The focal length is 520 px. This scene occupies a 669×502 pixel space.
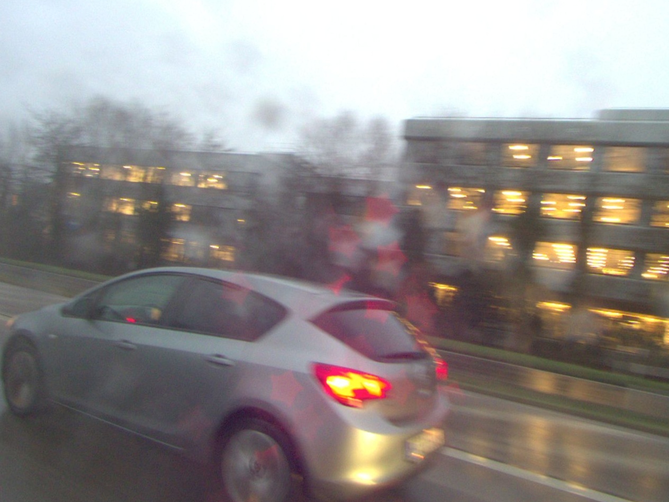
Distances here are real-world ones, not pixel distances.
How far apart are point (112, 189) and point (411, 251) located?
1977 centimetres

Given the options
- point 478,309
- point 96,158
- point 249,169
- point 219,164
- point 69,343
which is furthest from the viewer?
point 249,169

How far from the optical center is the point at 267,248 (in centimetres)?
3218

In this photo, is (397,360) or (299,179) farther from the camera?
(299,179)

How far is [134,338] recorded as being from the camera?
150 inches

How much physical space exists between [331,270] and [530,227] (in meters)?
11.4

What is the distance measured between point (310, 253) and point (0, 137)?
48.6 ft

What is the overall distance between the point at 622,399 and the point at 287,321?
1269 centimetres

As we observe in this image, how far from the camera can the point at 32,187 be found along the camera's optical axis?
110ft

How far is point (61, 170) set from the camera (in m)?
33.3

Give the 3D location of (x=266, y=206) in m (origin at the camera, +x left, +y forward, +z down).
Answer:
(3.92, 30.62, -2.45)

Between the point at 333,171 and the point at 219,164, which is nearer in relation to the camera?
the point at 333,171

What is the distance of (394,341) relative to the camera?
2.96 metres

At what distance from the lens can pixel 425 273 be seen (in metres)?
23.9

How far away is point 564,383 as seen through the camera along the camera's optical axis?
14.2 metres

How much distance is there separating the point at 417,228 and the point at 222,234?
11.6m

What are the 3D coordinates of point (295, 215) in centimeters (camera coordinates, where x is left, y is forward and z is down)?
(224, 3020, -191)

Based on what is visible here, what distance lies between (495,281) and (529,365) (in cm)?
665

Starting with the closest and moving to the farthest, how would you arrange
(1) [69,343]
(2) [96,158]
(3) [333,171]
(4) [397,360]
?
(4) [397,360]
(1) [69,343]
(3) [333,171]
(2) [96,158]

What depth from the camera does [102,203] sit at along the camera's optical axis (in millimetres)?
32628

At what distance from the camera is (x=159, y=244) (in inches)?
1528

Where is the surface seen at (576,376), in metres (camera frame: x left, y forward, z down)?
(-7.51, 15.80, 3.76)
